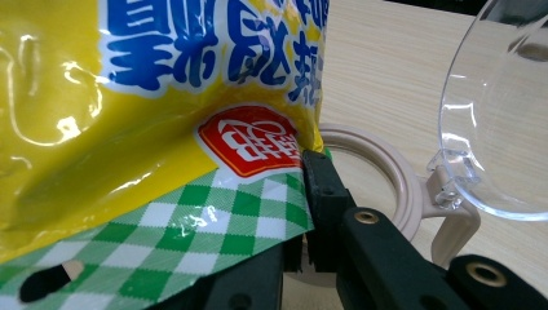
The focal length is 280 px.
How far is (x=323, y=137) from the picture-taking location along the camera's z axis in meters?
0.150

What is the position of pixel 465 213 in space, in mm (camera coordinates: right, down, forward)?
(81, 25, 118)

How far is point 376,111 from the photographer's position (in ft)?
0.981

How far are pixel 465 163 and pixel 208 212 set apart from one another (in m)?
0.102

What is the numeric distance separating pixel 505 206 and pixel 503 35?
2.52 inches

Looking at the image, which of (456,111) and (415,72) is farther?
(415,72)

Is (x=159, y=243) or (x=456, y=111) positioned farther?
(x=456, y=111)

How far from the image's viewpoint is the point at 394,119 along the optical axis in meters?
0.289

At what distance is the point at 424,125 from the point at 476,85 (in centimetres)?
18.1

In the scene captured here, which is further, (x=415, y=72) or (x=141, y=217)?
(x=415, y=72)

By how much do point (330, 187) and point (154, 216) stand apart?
45mm

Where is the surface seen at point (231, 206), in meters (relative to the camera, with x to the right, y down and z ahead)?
(-0.010, 0.012, 0.068)

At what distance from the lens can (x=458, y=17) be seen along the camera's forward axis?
44.3cm

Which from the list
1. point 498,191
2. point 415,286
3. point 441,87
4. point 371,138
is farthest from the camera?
point 441,87

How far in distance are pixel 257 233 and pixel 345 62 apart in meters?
0.352

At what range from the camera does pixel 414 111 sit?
295mm

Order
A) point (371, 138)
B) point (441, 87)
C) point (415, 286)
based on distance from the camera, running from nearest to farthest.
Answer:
point (415, 286), point (371, 138), point (441, 87)

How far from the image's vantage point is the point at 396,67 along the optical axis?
0.355 meters

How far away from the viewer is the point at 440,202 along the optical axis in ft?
0.382

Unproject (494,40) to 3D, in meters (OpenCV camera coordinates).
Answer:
(0.083, -0.043, 0.105)

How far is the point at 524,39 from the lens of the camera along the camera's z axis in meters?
0.101

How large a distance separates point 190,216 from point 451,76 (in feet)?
0.380

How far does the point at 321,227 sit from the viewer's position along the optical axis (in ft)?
0.240
